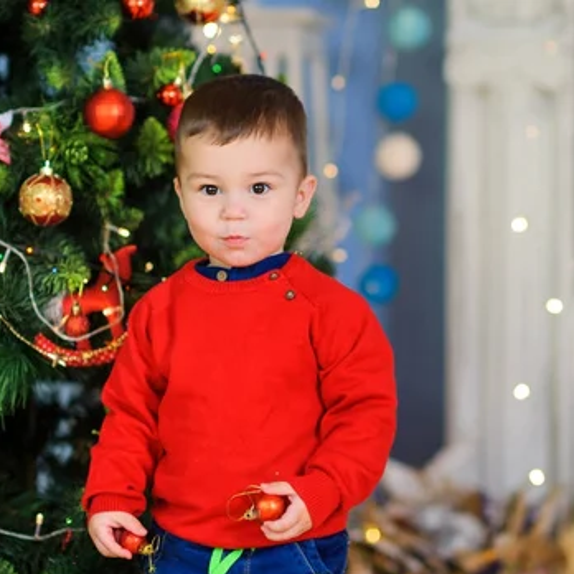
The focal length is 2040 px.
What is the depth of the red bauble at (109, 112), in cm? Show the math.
Edges: (110, 86), (110, 139)
Actual size: about 6.3 cm
Size in pixels = 139 - 86 = 53 px
Distance from the camera = focal length * actual size / size in pixels = 2040 * 6.3 / 53 = 242.5 cm
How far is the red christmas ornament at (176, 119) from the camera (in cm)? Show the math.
Edges: (181, 102), (172, 139)
Actual size: about 4.8 cm
Size in pixels = sqrt((181 - 172)^2 + (139 - 102)^2) = 38 px
Distance from the camera = focal length * actual size / size in pixels = 2040 * 4.8 / 38 = 257.7 cm
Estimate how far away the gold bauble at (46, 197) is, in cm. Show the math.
Edges: (26, 218), (65, 180)
Actual size: about 6.5 cm
Size in pixels = sqrt((65 - 26)^2 + (218 - 180)^2) = 54 px
Distance from the camera = focal length * actual size / size in pixels = 2040 * 6.5 / 54 = 245.6 cm
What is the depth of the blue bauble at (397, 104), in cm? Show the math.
Edges: (397, 80), (397, 122)
Actual size: about 7.8 cm
Size in pixels = 122 - 80 = 42 px
Distance from the camera = focal length * actual size / size in pixels = 2040 * 7.8 / 42 = 378.9 cm
